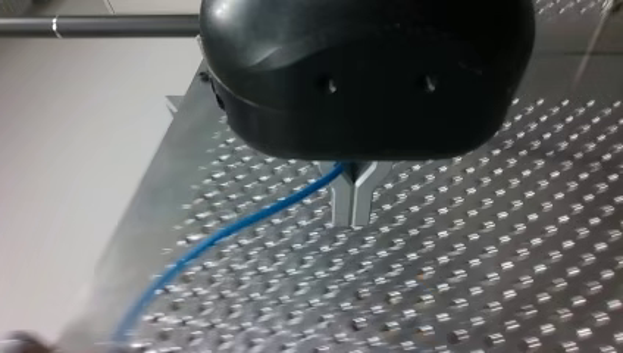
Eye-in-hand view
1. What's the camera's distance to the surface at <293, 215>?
32.6 centimeters.
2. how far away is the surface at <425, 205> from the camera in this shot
32.1 centimeters.
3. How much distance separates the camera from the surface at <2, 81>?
171.1 centimeters.
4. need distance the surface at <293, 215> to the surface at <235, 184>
5.9 centimeters.
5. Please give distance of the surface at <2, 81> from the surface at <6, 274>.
90.2 centimeters.
